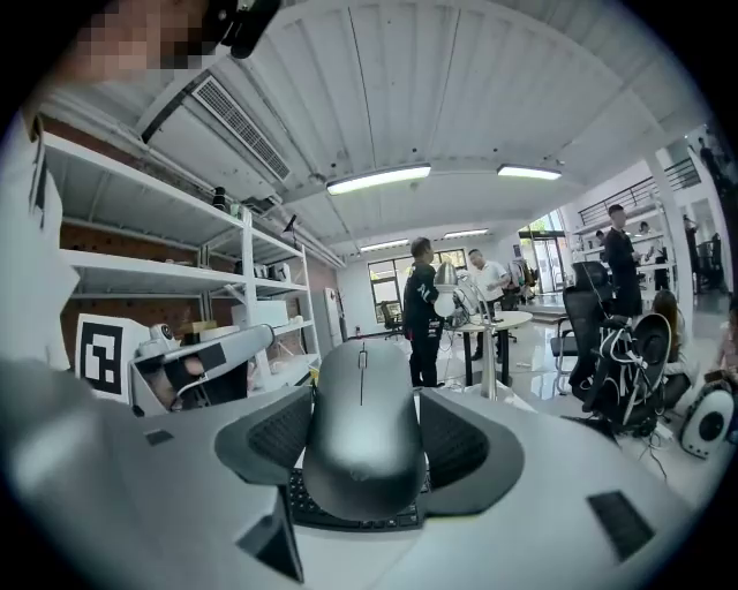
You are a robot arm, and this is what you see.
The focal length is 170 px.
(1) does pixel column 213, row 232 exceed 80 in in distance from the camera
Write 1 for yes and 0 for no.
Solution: 0
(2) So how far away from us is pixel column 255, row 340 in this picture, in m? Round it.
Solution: Around 0.16 m.
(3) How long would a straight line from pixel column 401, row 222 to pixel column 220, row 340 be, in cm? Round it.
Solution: Around 442 cm, point to point.
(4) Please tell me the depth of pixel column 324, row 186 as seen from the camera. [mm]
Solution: 2142 mm from the camera.
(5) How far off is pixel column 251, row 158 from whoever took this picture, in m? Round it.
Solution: The camera is 1.24 m from pixel column 251, row 158.
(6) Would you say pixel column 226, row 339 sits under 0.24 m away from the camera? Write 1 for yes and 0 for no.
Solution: 1
